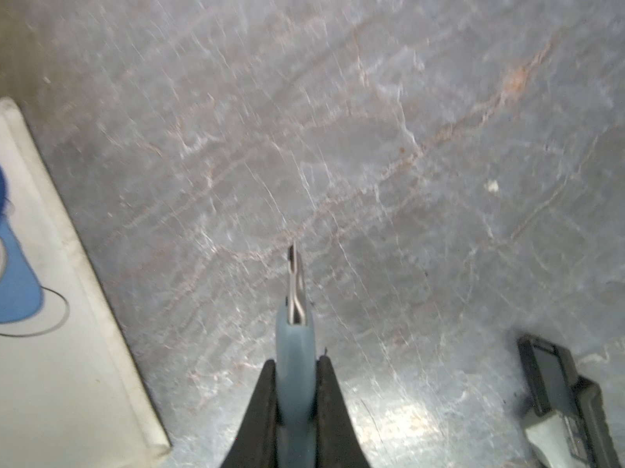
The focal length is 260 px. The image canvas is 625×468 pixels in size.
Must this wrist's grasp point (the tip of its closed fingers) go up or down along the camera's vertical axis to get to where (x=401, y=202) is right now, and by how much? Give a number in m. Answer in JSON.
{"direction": "up", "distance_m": 0.066}

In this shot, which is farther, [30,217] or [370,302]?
[30,217]

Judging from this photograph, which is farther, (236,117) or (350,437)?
(236,117)

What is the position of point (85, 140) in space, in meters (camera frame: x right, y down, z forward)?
(-0.192, -0.074, 0.207)

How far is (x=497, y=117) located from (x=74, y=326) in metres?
0.30

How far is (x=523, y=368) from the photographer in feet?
0.47

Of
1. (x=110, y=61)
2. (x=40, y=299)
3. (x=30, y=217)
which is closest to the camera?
(x=40, y=299)

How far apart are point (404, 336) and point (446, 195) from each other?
7.9 centimetres

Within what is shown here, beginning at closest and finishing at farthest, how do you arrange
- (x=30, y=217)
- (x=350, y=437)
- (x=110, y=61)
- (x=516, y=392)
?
1. (x=350, y=437)
2. (x=516, y=392)
3. (x=30, y=217)
4. (x=110, y=61)

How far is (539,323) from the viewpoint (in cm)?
14.6

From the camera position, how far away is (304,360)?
2.73 inches

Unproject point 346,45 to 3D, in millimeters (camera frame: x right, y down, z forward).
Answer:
(22, -119, 177)

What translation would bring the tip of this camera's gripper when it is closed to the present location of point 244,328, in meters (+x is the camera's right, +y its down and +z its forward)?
(-0.038, 0.009, 0.075)

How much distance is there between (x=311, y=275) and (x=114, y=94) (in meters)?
0.22

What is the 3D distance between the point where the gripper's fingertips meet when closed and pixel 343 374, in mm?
73

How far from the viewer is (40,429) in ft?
0.44

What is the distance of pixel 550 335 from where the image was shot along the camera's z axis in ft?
0.48

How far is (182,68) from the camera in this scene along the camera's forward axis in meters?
0.20

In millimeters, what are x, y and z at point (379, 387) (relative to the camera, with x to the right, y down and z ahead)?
(37, 81, 155)

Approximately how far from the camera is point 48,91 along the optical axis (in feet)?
0.72

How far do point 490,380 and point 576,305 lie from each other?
5.5 centimetres

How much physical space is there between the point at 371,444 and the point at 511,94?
0.20m

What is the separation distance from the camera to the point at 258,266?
6.81 inches

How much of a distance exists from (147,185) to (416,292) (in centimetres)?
20.1

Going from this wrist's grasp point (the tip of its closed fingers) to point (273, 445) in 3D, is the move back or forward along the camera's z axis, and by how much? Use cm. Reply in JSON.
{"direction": "back", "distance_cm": 3.6}

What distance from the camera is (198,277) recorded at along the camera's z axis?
0.18m
